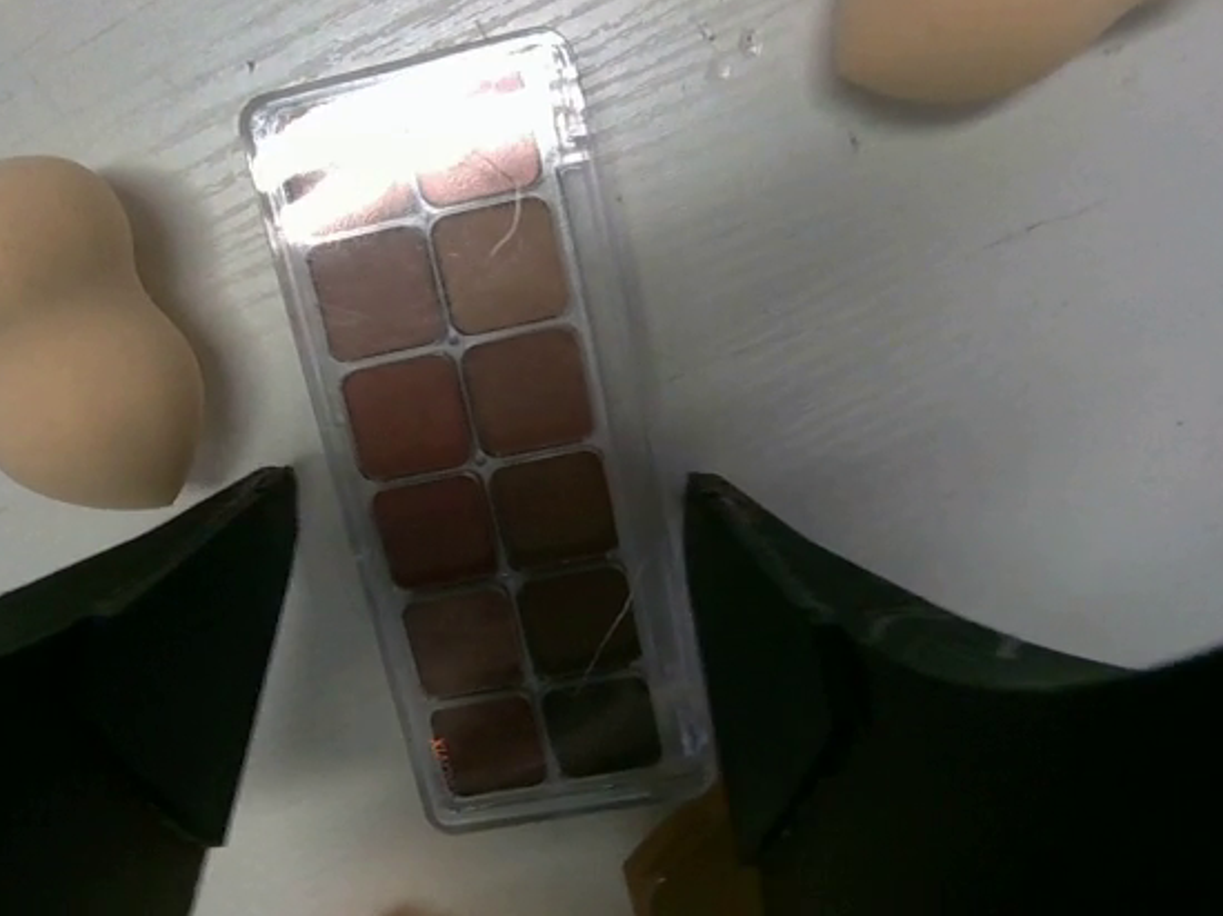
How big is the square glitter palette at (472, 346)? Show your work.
Actual size ~ 13.4 cm
Edges: (399, 65), (592, 807)
Size in pixels = sqrt((592 - 399)**2 + (807 - 65)**2) = 767 px
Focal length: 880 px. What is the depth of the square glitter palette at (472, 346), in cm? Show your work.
Depth = focal length * actual size / size in pixels = 880 * 13.4 / 767 = 15.4 cm
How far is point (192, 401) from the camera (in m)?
0.136
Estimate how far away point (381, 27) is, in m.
0.137
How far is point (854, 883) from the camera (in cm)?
7.6
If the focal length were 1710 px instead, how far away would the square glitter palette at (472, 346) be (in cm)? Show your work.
Depth = focal length * actual size / size in pixels = 1710 * 13.4 / 767 = 29.9 cm
